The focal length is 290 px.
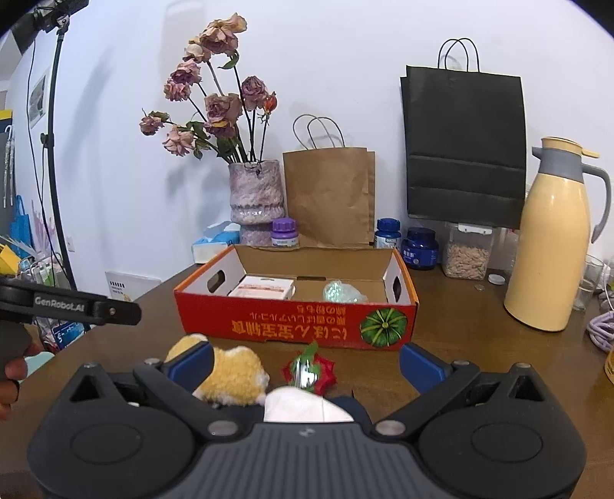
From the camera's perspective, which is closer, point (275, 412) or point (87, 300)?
point (87, 300)

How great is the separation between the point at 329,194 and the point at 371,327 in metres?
0.368

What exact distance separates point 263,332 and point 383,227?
388mm

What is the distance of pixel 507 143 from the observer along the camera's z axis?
0.412 metres

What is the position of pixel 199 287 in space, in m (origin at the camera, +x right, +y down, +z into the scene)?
(-0.172, 0.017, 0.432)

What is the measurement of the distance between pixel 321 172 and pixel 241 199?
0.192 meters

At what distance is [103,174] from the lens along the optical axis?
918 millimetres

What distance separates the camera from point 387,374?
0.315m

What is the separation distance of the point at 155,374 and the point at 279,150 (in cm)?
70.7

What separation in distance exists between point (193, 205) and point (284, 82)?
466 mm

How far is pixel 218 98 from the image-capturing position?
1.512 ft

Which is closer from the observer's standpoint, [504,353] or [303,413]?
[303,413]

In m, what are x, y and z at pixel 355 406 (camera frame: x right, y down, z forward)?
(0.044, 0.119, 0.242)

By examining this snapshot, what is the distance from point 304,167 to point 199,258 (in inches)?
13.31

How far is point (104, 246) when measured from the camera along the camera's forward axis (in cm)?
106.8

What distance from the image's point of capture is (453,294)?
0.497 meters

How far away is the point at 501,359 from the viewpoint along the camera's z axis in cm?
31.1

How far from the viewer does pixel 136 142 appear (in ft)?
2.665

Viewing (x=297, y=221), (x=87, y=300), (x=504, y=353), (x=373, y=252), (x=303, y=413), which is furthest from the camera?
(x=297, y=221)

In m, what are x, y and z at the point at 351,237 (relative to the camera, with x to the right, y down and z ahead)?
(0.098, -0.088, 0.632)

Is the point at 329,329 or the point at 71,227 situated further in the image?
the point at 71,227

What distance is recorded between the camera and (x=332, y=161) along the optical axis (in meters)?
0.589

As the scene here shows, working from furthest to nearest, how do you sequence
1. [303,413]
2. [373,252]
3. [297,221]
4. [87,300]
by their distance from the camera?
[297,221]
[373,252]
[303,413]
[87,300]
